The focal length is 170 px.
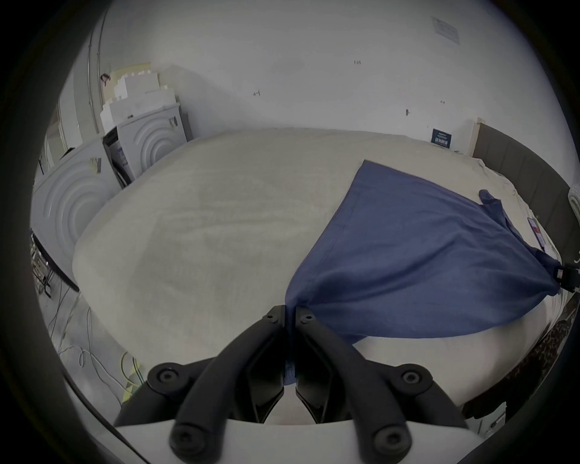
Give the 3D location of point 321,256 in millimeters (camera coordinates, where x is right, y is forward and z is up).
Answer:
(40, 216, -31)

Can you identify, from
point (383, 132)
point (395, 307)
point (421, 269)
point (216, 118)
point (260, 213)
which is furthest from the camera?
point (216, 118)

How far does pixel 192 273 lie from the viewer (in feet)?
0.706

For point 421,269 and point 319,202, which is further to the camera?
point 319,202

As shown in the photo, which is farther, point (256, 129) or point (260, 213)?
point (256, 129)

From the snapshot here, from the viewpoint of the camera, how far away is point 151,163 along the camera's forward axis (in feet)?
2.519

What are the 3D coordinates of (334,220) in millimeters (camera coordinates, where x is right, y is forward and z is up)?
(71, 268, 19)

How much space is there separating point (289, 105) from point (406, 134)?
2.598 ft

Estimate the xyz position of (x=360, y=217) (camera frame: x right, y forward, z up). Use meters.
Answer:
(0.114, 0.265, 0.024)

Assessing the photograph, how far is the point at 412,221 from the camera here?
24.7 cm

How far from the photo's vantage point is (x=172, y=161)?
2.107ft

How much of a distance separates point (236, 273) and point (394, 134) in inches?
47.95

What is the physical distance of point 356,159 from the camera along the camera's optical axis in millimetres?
458

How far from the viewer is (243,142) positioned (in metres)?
0.691

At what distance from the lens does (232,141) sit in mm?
738

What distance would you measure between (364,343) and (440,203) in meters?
0.341

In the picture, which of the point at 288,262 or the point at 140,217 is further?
the point at 140,217

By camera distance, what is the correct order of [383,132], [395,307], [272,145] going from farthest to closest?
1. [383,132]
2. [272,145]
3. [395,307]

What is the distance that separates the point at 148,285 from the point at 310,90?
118.3 cm

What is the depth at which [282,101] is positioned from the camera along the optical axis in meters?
0.886

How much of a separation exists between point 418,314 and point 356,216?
0.575 ft

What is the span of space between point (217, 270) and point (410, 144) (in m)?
1.012

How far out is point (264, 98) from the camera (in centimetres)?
89.2
